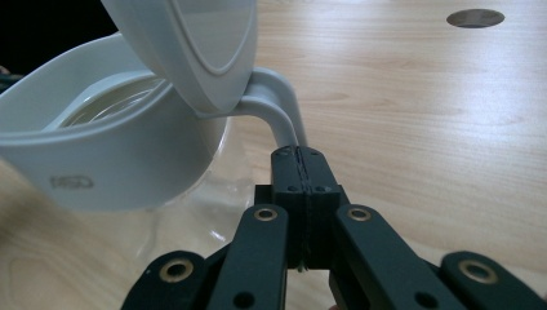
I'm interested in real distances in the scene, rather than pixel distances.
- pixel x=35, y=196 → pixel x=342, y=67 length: 0.29 meters
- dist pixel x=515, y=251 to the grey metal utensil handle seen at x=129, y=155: not in this picture
